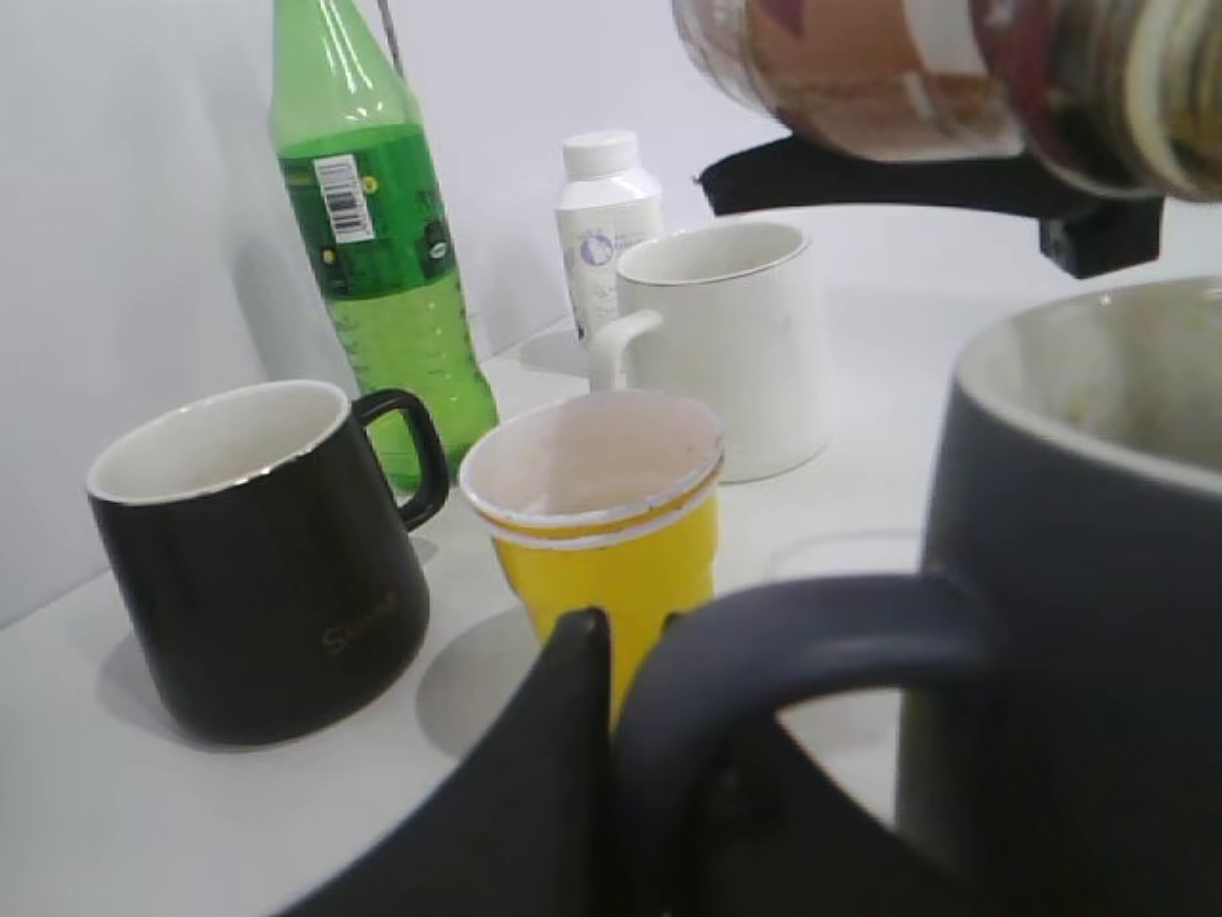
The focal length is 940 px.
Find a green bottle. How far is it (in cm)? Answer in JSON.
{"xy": [373, 230], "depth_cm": 38.3}
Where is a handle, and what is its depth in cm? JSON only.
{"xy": [802, 652], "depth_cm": 7.2}
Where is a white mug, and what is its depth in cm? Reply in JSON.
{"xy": [726, 344], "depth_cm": 37.4}
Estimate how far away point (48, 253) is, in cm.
38.9
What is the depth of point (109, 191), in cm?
40.4
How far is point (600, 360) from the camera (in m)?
0.37
